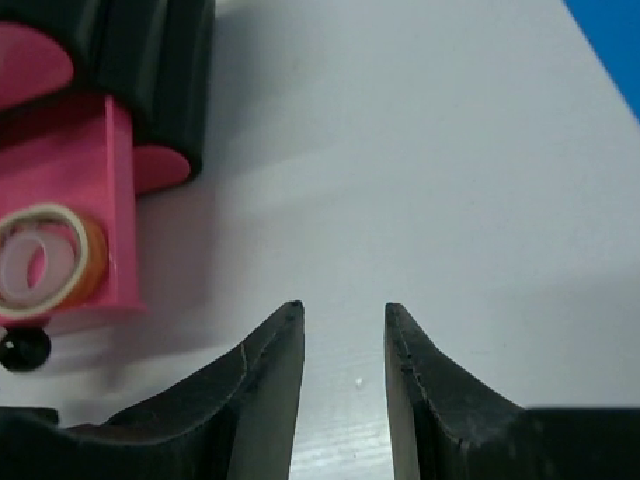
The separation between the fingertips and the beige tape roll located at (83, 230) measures 278 mm.
